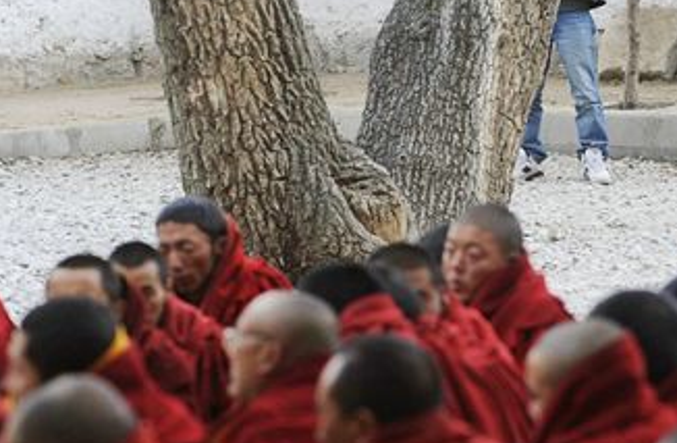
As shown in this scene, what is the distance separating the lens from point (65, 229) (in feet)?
59.7

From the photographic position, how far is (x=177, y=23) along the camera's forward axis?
13652 mm

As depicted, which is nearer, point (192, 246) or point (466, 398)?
point (466, 398)

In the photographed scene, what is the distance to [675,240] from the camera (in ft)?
55.9

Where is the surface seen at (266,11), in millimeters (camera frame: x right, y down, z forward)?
(-253, -739, 13734)

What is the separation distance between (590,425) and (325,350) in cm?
83

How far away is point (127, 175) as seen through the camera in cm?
2195

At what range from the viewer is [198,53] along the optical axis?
13691 mm

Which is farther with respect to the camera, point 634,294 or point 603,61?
point 603,61

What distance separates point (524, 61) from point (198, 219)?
4.59 metres

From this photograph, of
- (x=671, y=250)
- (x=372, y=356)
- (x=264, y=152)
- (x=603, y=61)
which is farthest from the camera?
(x=603, y=61)

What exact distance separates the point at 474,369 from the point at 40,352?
1537 millimetres

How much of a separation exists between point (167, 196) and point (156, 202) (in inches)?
12.4

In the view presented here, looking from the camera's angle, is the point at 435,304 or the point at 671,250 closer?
the point at 435,304

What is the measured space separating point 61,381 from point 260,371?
5.55 feet

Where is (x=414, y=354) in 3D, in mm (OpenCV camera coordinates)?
(126, 221, 6473)

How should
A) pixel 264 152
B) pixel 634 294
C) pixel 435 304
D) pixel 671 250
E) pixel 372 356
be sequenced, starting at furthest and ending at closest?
pixel 671 250 > pixel 264 152 > pixel 435 304 > pixel 634 294 > pixel 372 356

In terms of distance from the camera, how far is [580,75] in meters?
20.1

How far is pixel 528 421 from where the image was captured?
855cm

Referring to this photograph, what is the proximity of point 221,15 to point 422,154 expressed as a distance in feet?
5.30

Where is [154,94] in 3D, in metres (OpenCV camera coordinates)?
(-1.29, -0.89, 27.38)

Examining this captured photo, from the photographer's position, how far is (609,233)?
57.3 feet

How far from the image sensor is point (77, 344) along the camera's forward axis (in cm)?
722
